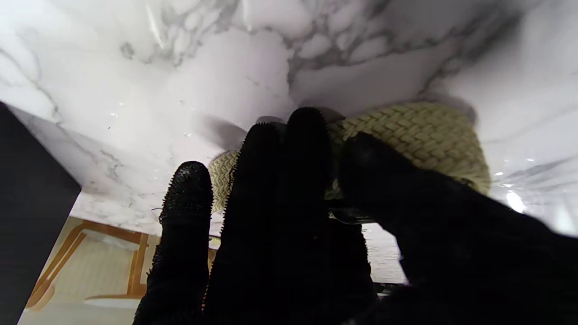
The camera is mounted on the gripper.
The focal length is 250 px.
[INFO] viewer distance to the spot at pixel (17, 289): 18 cm
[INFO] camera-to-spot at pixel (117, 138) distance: 15 cm
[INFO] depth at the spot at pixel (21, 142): 15 cm
